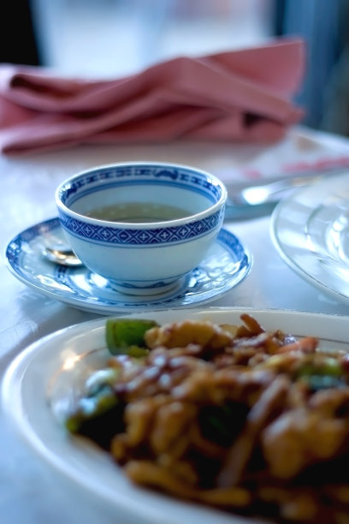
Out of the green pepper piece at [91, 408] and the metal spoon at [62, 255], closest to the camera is the green pepper piece.
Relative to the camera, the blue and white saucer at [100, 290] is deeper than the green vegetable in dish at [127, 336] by 3.1 in.
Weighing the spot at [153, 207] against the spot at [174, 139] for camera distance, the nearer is the spot at [153, 207].
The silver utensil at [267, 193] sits 26.4 in from the camera.
